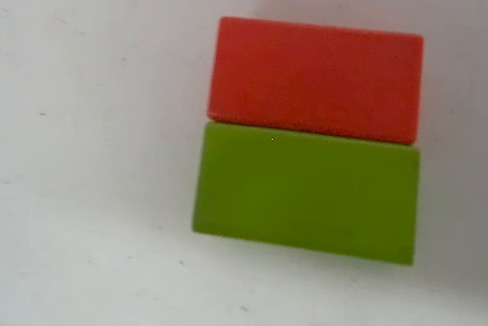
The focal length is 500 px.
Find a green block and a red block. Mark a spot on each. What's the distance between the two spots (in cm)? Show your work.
Green block: pixel (305, 191), depth ~ 13.7 cm
Red block: pixel (314, 79), depth ~ 14.2 cm
Gap across the image ~ 2.9 cm
Depth gap = 14.2 - 13.7 = 0.5 cm
Distance = sqrt(gap across the image**2 + depth gap**2) = sqrt(2.9**2 + 0.5**2) = 2.9 cm
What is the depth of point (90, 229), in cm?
17.4
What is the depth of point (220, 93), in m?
0.145
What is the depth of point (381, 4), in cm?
17.4
